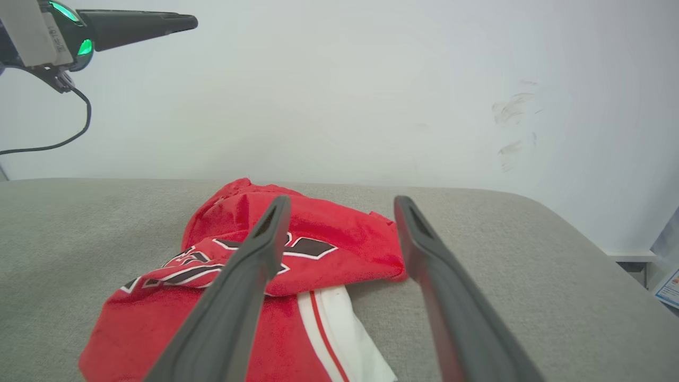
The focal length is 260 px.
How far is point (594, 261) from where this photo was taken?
0.981 ft

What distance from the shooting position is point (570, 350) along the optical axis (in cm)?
19.6

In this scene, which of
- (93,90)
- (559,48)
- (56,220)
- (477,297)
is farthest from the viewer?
(93,90)

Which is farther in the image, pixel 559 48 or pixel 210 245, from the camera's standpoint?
pixel 559 48

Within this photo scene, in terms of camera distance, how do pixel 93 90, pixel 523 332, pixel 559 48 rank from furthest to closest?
pixel 93 90
pixel 559 48
pixel 523 332

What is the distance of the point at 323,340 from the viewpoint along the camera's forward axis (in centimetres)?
17.7

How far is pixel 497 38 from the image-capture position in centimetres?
49.0

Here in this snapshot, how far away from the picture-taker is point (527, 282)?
260 millimetres

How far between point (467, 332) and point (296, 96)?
56.5cm

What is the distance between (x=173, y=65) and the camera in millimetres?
543

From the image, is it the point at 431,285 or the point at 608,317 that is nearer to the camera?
the point at 431,285

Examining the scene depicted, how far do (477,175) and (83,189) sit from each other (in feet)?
2.609

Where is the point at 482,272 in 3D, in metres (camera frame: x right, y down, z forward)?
(0.153, 0.089, 0.269)

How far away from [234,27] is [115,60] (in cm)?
28.6

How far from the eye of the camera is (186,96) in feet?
1.873

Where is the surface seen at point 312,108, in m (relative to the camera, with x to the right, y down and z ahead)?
(-0.057, -0.176, 0.568)

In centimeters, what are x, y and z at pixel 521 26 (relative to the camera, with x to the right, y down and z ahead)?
(35.1, -31.0, 47.8)

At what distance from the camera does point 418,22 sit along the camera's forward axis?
1.595ft

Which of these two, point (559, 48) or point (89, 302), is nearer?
point (89, 302)

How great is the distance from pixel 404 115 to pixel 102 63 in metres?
0.679

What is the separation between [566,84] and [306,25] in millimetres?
546

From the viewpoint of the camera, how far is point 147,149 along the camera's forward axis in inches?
24.94

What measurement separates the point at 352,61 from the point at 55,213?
553mm
